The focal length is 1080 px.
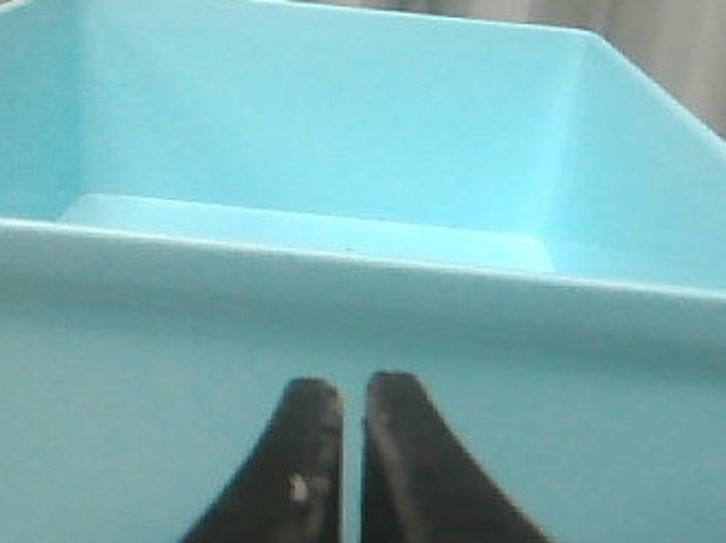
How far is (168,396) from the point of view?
208 mm

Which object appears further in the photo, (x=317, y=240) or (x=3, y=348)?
(x=317, y=240)

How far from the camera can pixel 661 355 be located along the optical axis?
0.20 meters

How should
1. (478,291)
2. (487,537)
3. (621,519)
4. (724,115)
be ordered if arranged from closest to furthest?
(487,537)
(478,291)
(621,519)
(724,115)

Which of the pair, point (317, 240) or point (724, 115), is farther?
point (724, 115)

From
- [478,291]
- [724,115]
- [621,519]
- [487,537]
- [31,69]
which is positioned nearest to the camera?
[487,537]

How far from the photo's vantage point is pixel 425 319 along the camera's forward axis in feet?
0.65

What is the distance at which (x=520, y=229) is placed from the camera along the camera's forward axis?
1.694 ft

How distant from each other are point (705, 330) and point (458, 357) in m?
0.04

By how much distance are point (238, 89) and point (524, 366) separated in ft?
1.05

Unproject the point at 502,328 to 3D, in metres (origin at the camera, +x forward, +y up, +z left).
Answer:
(0.199, -0.010, -0.026)

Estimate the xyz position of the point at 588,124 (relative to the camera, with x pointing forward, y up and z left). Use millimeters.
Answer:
(451, 62, -94)

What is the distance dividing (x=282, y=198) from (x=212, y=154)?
0.129ft

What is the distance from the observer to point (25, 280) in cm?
19.8

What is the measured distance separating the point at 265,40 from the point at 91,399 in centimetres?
30.7

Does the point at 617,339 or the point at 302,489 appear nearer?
the point at 302,489

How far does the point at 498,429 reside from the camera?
0.689 feet

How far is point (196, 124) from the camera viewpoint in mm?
501

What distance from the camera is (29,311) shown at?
7.92 inches

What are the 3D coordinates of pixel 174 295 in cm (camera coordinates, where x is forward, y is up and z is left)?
(19.8, -0.4, 3.4)

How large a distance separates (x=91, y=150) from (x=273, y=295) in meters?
0.33

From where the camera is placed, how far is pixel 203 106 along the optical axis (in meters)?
0.50
